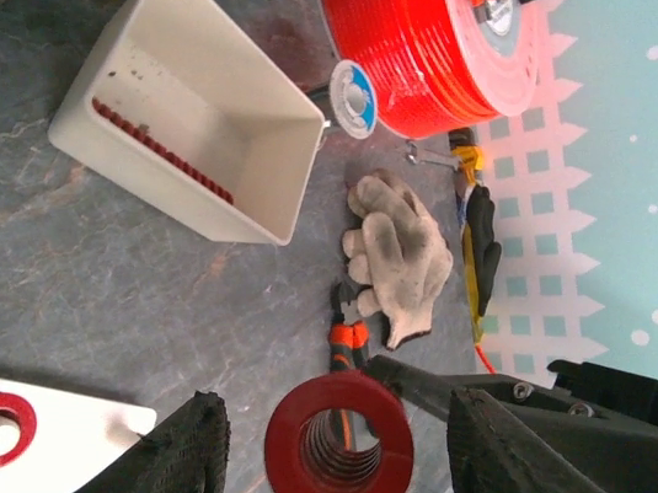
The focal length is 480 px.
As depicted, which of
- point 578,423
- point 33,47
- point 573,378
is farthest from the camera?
point 33,47

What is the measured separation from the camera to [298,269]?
1.385 feet

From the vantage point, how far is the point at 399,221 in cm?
47.9

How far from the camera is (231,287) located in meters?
0.366

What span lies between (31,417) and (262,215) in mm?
187

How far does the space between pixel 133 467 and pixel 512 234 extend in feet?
2.389

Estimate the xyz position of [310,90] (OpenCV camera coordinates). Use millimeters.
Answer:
(-17, -148, 462)

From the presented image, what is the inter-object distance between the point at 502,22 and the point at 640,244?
1.115 ft

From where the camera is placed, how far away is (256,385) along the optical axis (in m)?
0.372

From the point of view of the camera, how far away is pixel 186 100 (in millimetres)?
352

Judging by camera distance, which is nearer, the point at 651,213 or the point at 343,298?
the point at 343,298

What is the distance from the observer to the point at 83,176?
0.293 metres

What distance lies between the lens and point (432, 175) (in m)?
0.629

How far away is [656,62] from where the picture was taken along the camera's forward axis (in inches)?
23.19

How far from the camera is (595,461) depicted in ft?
0.378

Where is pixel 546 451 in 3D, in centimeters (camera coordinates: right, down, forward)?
(3.2, 3.0, 6.7)

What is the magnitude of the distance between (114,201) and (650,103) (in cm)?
63.1

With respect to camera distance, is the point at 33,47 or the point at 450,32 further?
the point at 450,32

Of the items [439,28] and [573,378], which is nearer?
[573,378]

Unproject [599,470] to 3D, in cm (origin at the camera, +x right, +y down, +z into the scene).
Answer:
(6.8, 5.6, 11.4)

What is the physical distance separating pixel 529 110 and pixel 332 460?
0.695 meters

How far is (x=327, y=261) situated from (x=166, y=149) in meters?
0.180

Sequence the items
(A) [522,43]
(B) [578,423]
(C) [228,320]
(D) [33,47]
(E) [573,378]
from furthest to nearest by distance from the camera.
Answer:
(A) [522,43]
(C) [228,320]
(D) [33,47]
(E) [573,378]
(B) [578,423]
